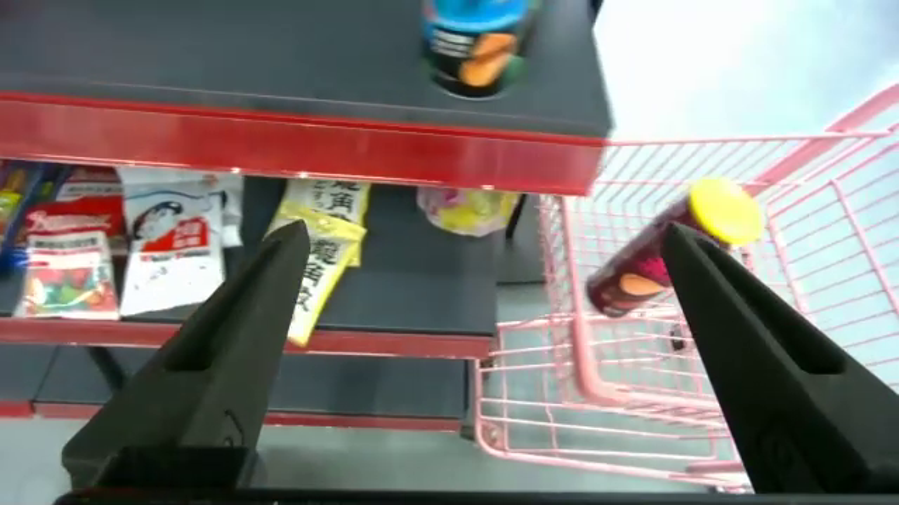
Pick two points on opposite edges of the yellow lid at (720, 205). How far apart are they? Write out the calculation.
Real span ≈ 6.7 cm
Edges: (697, 182), (753, 239)
Span in the image = sqrt((753 - 697)^2 + (239 - 182)^2) = 80 px
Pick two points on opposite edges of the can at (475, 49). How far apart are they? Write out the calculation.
Real span ≈ 5.3 cm
Edges: (426, 49), (519, 49)
Span in the image = 519 - 426 = 93 px
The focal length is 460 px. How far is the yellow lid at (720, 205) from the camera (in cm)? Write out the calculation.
Distance = focal length * real span / span in the image = 460 * 6.7 / 80 = 38.5 cm
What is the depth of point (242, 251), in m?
0.66
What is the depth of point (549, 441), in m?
1.07
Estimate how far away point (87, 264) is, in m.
0.61
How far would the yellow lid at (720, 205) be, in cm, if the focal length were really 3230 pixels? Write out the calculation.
Distance = focal length * real span / span in the image = 3230 * 6.7 / 80 = 270.5 cm
